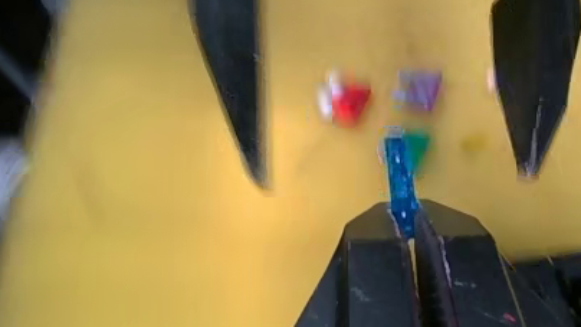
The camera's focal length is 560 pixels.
Quick check: is the purple fuse seen at <420, 87> more than 4 centimetres wide?
a. Yes b. No
=> b
For the translucent blue fuse seen at <404, 203> to reach the purple fuse seen at <420, 87>, which depth direction relative to the camera is needed: farther or closer?
a. farther b. closer
=> a
Right or left? Which way must the purple fuse seen at <420, 87> be moved for it to appear horizontally centred in the photo?
a. left b. right
=> a
which way should the translucent blue fuse seen at <404, 203> move sideways to be horizontally centered in the image? choose one please.
a. right b. left
=> b
